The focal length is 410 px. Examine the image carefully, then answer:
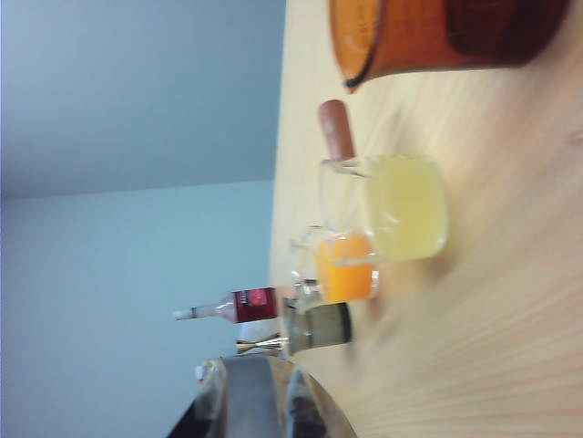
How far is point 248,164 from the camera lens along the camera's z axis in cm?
270.3

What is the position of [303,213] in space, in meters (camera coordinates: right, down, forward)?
(0.011, -0.006, 0.620)

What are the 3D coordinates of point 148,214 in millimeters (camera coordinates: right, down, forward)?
(-978, -19, 2730)

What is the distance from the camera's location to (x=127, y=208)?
107.90 inches

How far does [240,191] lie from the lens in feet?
9.516

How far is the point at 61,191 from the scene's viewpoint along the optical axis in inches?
104.82

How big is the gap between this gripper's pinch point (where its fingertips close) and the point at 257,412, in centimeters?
1.5

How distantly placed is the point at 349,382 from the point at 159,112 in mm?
2008

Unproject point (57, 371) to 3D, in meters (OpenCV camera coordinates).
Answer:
(-1.259, 0.812, 2.192)

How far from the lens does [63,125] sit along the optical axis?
2.171 meters

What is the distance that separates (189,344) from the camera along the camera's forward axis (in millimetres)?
2324

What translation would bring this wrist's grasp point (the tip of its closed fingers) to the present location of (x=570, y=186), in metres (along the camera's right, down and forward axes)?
(0.097, -0.047, 0.038)

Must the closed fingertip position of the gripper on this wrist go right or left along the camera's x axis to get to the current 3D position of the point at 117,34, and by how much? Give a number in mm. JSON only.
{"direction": "left", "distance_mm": 749}

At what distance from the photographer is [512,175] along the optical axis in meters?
0.160

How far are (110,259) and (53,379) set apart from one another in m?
0.709

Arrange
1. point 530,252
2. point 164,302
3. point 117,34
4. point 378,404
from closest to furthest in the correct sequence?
point 530,252, point 378,404, point 117,34, point 164,302

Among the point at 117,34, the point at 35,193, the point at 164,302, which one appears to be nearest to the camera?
the point at 117,34

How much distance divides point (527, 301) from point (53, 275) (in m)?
2.785

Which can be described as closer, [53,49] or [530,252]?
[530,252]

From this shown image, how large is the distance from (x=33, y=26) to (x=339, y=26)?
1.994 metres

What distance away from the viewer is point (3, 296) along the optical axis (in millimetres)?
2379

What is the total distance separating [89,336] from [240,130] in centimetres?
141.7

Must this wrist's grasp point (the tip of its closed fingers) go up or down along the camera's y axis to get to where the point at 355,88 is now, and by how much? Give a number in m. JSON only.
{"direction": "up", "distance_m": 0.082}

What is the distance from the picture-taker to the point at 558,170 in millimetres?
138

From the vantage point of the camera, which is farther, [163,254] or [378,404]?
[163,254]

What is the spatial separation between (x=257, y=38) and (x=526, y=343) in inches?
75.23

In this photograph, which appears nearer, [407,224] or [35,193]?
[407,224]
